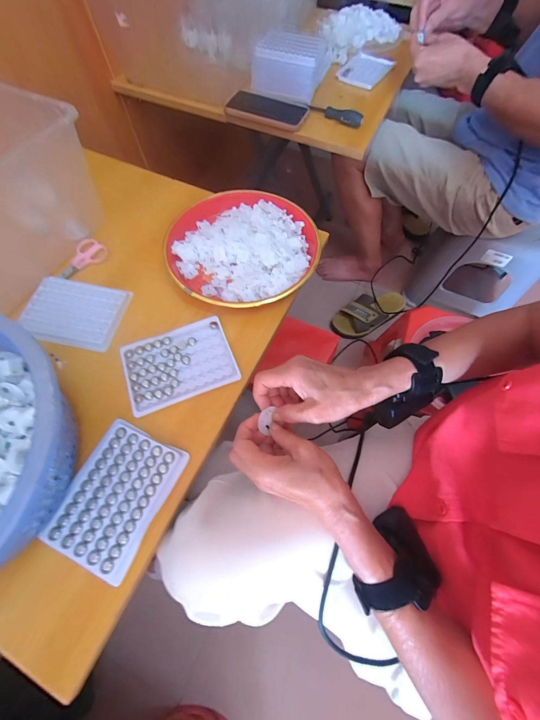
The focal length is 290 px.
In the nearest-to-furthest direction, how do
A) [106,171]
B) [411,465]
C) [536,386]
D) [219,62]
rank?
[536,386]
[411,465]
[106,171]
[219,62]

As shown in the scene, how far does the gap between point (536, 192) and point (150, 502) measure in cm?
86.6

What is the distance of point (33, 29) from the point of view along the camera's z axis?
1.712ft

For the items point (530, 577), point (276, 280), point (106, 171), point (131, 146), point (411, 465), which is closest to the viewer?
point (530, 577)

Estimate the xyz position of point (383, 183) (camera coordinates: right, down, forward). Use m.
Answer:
(0.282, -0.438, 0.713)

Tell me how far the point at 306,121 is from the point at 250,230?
32.2cm

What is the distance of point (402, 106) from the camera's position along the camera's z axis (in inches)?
28.39

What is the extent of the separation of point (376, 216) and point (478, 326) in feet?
2.033

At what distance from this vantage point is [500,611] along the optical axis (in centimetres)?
17.5

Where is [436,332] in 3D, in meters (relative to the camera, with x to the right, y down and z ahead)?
(0.367, -0.061, 0.632)

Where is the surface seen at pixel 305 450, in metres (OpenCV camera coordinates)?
(0.034, 0.087, 0.276)

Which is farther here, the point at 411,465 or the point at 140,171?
the point at 140,171

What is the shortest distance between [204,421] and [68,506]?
0.153 meters

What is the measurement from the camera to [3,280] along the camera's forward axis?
49.4 centimetres

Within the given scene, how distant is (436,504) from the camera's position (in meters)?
0.285

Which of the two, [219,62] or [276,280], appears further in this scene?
[219,62]

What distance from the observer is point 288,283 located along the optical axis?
0.396 metres

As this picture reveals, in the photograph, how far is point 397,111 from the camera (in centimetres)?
72.1

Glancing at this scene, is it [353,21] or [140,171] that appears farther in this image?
[353,21]

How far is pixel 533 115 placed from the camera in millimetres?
489

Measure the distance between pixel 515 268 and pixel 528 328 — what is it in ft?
2.098

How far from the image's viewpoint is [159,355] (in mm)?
359

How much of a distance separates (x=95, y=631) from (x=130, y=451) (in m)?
0.162
